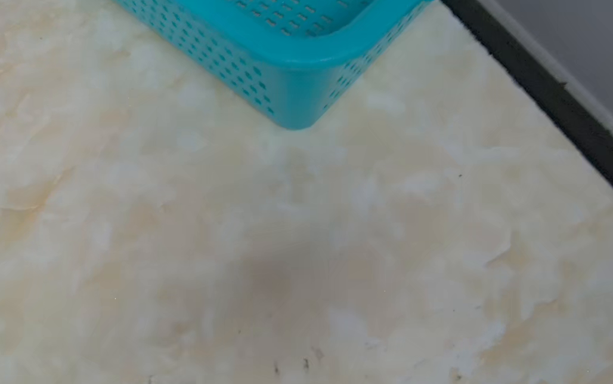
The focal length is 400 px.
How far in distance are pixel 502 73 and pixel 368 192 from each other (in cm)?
11.7

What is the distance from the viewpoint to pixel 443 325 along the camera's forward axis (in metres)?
0.218

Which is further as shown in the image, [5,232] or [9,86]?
[9,86]

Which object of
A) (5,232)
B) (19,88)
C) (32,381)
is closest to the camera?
(32,381)

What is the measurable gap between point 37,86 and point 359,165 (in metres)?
0.243

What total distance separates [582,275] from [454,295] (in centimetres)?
6.2

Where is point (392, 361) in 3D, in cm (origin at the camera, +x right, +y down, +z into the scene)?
(3.9, 7.8, 20.9)

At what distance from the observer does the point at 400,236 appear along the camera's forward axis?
237 mm

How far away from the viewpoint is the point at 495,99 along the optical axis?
0.279 metres

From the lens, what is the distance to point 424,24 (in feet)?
1.001

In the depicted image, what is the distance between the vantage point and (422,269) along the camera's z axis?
23.0 cm

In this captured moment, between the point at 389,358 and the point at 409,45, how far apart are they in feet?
0.633

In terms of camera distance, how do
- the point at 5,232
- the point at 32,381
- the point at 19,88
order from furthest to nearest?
the point at 19,88
the point at 5,232
the point at 32,381

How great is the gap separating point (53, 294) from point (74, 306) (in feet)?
0.052

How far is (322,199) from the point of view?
0.245 metres

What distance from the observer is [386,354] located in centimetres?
21.0

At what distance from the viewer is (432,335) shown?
0.706 ft

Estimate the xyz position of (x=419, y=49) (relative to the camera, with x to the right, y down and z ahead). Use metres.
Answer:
(0.071, -0.089, 0.295)

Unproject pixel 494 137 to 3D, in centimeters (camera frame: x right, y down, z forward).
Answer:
(10.6, -3.0, 26.7)

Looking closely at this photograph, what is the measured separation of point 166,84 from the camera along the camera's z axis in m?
0.277

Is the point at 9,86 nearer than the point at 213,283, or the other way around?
the point at 213,283

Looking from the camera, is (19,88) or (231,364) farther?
(19,88)

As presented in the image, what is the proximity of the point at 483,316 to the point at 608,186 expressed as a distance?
100mm
